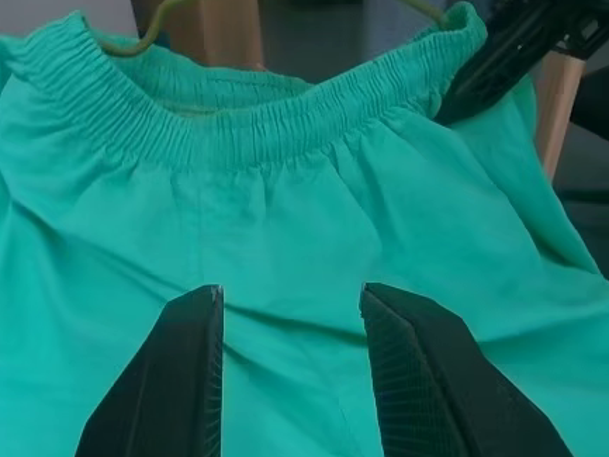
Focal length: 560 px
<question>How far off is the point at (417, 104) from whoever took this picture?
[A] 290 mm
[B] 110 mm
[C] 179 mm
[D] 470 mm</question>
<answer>A</answer>
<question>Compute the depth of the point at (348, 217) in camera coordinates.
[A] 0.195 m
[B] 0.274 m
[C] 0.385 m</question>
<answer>B</answer>
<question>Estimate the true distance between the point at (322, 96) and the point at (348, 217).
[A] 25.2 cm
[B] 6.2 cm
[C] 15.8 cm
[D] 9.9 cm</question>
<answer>B</answer>
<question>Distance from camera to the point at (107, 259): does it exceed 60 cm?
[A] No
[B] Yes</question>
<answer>A</answer>
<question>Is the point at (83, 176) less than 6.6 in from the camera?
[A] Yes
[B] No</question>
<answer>B</answer>
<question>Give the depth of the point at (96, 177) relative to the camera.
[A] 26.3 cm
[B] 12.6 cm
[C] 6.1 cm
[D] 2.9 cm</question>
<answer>A</answer>
